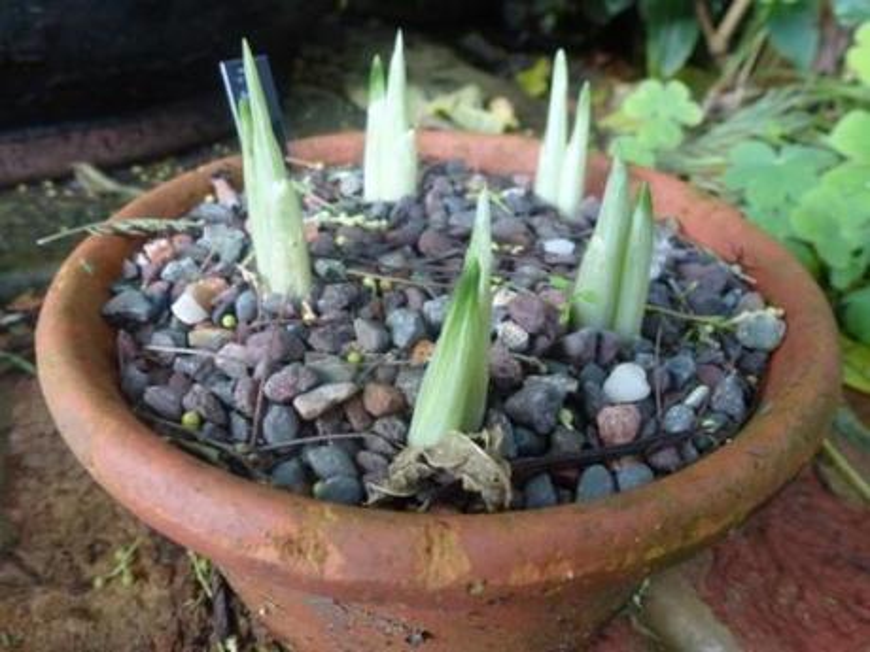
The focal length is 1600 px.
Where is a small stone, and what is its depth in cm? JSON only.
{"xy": [324, 399], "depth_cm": 46.0}
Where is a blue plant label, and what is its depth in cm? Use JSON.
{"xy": [241, 91], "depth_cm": 54.8}
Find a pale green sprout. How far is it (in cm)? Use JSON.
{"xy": [460, 348], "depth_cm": 43.2}
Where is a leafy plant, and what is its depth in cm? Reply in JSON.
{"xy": [271, 195], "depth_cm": 48.6}
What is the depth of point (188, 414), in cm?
46.8
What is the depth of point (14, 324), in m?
0.648
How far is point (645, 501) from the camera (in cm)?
42.5
